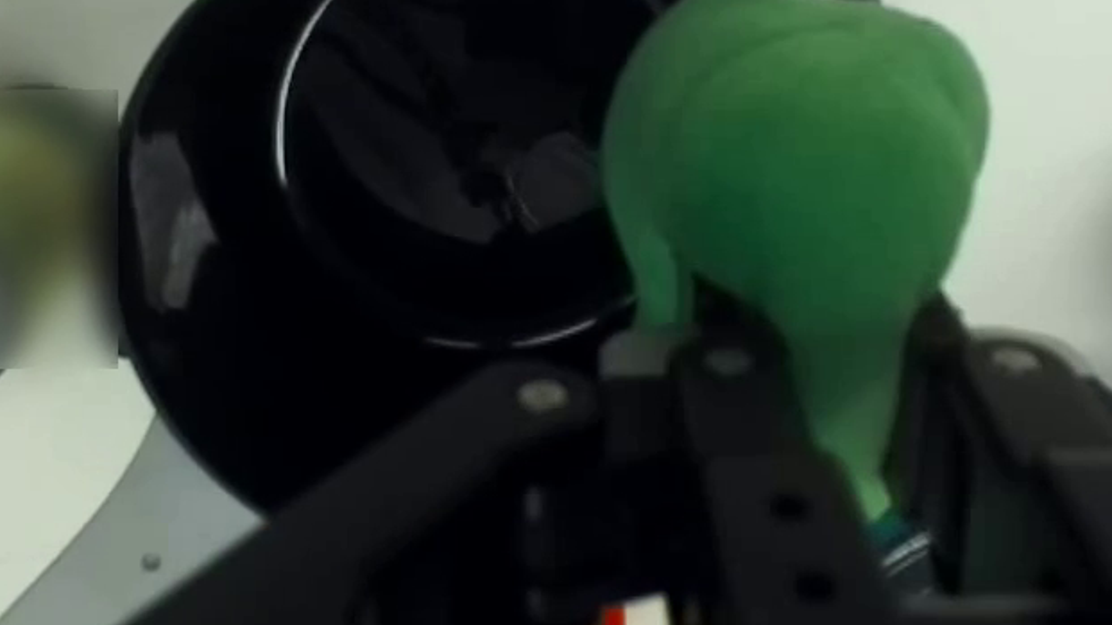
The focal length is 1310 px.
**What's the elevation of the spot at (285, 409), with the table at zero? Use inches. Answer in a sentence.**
Its height is 2.2 inches.

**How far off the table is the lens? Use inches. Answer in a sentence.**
The camera is at 10.6 inches.

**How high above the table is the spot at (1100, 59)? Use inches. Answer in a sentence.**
It's 0.0 inches up.

